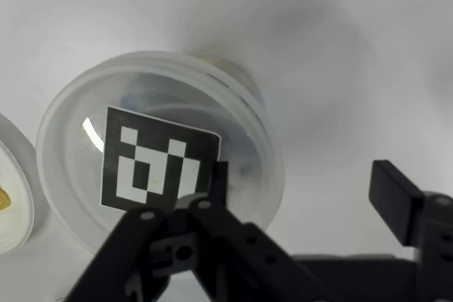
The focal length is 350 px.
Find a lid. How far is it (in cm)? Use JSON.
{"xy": [155, 115], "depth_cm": 16.4}
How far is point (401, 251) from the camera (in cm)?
26.0
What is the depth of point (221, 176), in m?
0.14
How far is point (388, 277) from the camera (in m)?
0.09
